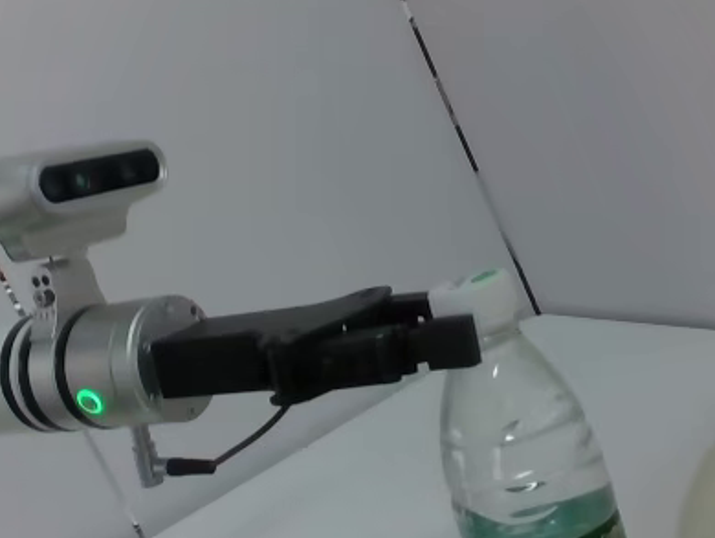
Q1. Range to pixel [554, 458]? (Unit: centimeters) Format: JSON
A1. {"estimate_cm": 38.2}

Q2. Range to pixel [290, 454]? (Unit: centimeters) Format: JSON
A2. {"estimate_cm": 94.7}

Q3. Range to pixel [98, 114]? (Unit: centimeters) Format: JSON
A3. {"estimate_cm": 87.6}

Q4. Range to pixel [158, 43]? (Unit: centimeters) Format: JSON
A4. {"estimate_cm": 88.9}

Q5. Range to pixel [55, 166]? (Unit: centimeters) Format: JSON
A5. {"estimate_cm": 45.5}

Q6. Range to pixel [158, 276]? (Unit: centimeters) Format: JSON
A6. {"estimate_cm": 90.0}

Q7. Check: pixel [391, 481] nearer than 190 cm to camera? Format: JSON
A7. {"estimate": true}

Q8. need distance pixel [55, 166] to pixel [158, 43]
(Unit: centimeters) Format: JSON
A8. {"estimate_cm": 45.6}

